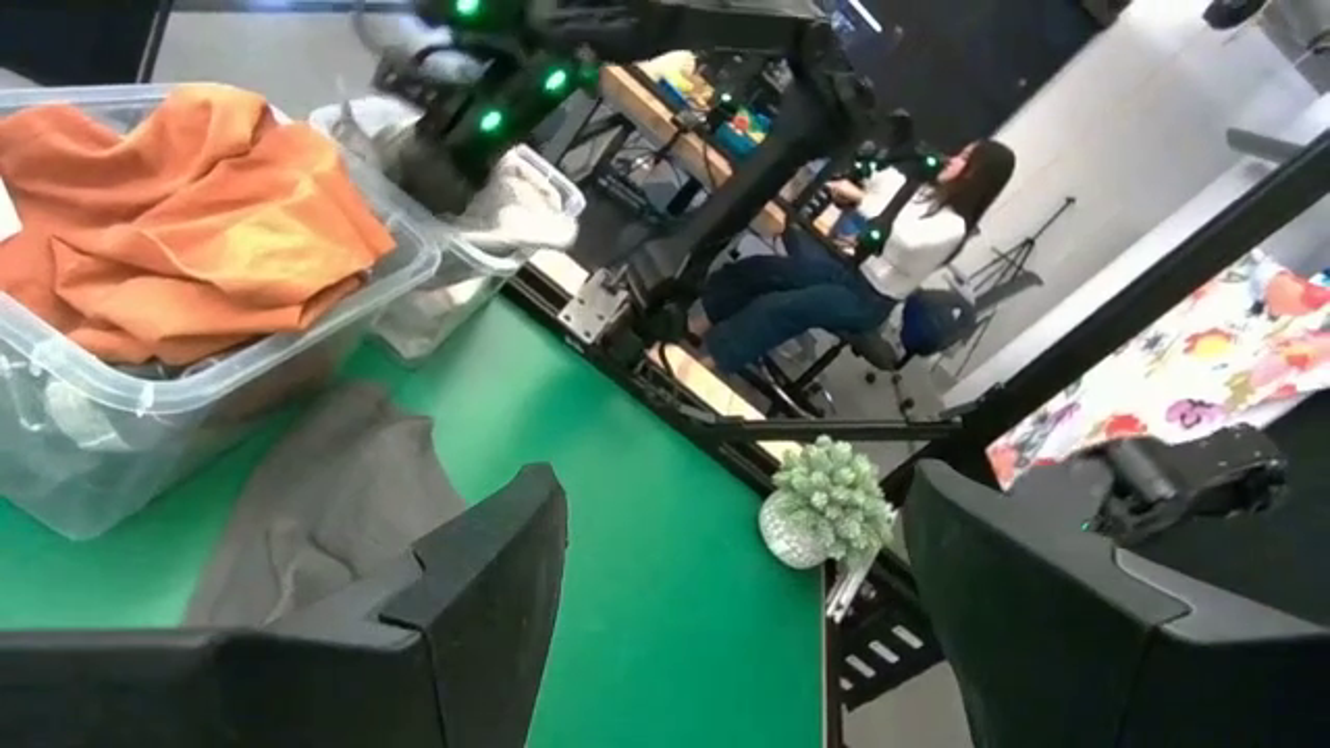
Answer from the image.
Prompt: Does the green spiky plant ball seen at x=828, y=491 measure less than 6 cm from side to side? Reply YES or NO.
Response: NO

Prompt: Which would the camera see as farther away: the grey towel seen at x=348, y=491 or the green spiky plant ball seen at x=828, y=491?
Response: The green spiky plant ball

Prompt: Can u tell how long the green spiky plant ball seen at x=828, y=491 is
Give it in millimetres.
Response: 172 mm

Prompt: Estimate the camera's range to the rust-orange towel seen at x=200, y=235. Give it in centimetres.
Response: 36.3 cm

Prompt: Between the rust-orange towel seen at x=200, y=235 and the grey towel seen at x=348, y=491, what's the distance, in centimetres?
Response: 19.8 cm

